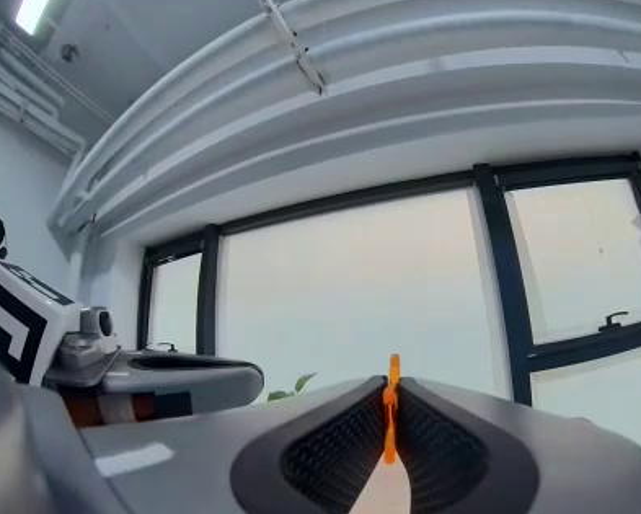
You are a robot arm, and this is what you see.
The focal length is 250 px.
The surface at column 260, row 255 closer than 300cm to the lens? Yes.
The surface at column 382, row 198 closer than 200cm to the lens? Yes.
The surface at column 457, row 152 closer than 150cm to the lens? Yes.
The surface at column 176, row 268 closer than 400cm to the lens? Yes.
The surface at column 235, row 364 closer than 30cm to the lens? Yes.
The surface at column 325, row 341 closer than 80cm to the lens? No.
